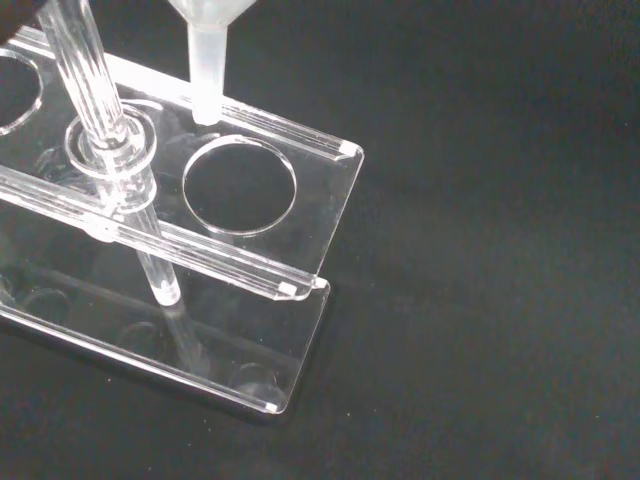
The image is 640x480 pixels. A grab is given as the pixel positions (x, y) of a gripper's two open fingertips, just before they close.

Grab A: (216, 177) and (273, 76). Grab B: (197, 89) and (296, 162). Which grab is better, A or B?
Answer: A

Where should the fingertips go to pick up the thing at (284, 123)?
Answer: [[238, 152], [273, 99]]

